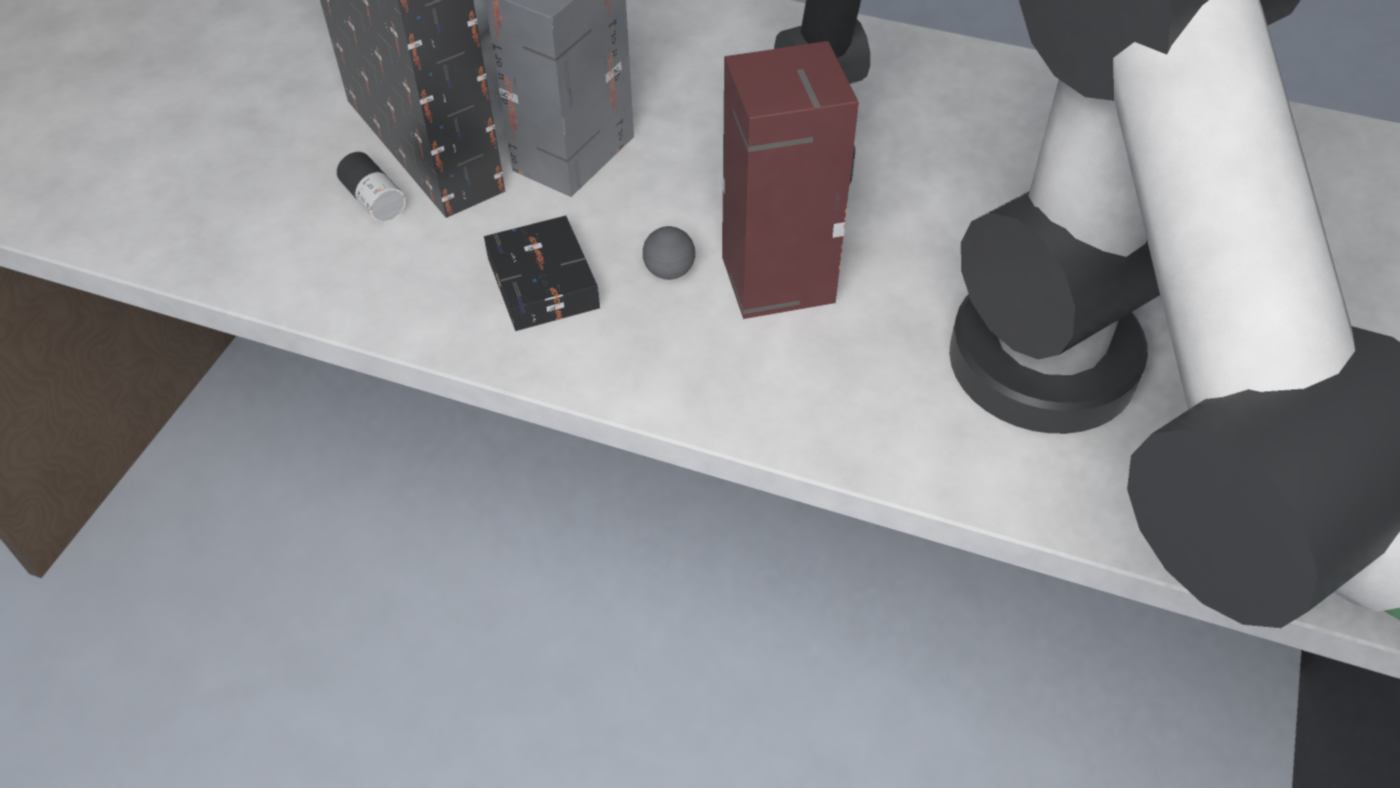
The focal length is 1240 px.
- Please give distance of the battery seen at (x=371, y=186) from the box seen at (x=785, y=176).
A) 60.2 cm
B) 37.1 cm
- B
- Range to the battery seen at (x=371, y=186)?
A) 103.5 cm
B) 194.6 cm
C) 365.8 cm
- A
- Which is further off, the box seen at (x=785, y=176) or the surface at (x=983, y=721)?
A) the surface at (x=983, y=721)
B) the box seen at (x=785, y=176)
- A
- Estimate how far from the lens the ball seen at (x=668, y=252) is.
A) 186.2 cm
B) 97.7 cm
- B
